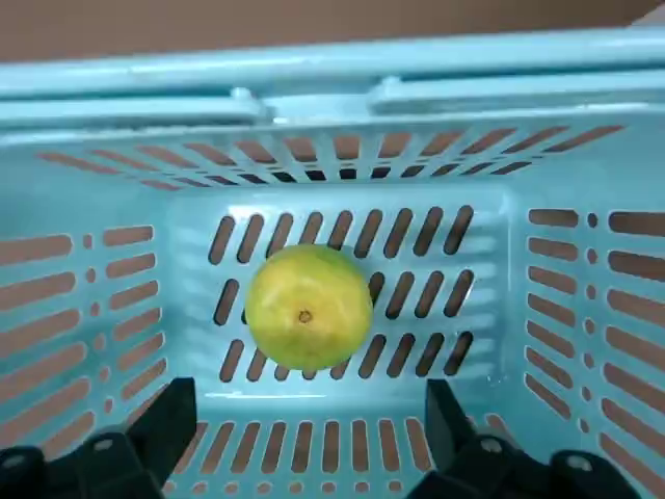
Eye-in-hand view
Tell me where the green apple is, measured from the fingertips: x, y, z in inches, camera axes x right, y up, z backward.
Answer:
(-0.3, 0.8, -3.3)
